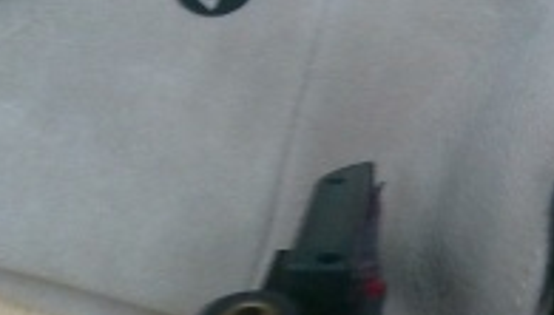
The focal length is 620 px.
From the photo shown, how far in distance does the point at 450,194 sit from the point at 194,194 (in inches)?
1.94

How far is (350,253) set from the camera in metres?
0.073

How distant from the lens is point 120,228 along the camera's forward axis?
12.1 centimetres

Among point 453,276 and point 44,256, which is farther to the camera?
point 44,256

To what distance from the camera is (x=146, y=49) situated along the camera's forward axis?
147mm

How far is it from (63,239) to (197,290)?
0.029 m

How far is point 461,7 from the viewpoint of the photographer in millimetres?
129

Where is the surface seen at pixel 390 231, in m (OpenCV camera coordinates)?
(0.019, 0.012, 0.100)

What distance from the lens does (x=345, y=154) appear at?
4.57 inches

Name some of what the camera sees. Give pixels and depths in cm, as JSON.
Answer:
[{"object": "pale grey suede glove", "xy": [223, 126], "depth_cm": 13.0}]

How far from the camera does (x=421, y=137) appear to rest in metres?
0.111

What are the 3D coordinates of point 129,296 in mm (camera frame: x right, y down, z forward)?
(-25, 24, 110)

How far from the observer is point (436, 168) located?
0.105m

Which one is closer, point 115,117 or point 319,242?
point 319,242

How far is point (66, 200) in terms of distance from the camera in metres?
0.127

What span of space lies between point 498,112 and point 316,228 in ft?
0.155

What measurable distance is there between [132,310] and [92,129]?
1.70 inches
